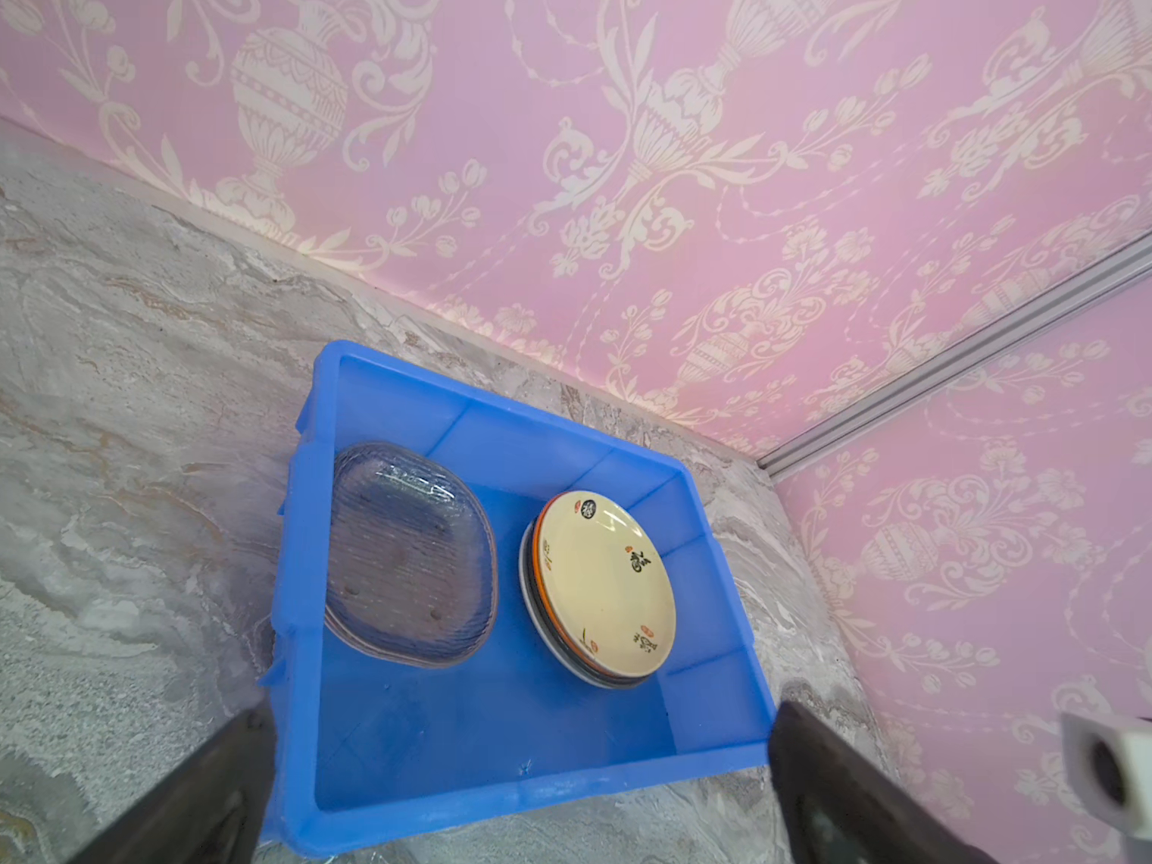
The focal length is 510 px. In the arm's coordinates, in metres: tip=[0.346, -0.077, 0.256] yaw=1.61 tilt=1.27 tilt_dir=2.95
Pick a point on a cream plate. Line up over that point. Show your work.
Cream plate: pixel (604, 577)
Going straight down, the gripper lands at: (214, 848)
Error right in the picture ≈ 0.245 m
Error up in the picture ≈ 0.191 m
Picture right, in the arm's axes = (cos(yaw), sin(yaw)) = (cos(1.61), sin(1.61)) = (-0.039, 0.999)
Picture up, in the arm's axes = (-sin(yaw), cos(yaw)) = (-0.999, -0.039)
Move = error right · picture right + error up · picture up = 0.245 · (-0.039, 0.999) + 0.191 · (-0.999, -0.039) = (-0.200, 0.237) m
Goal = tip + move = (0.346, -0.077) + (-0.200, 0.237) = (0.146, 0.160) m
Length of the move = √((-0.200)² + 0.237²) = 0.310 m
Lined up before the move (within 0.02 m)? 0.310 ≥ 0.02, so no
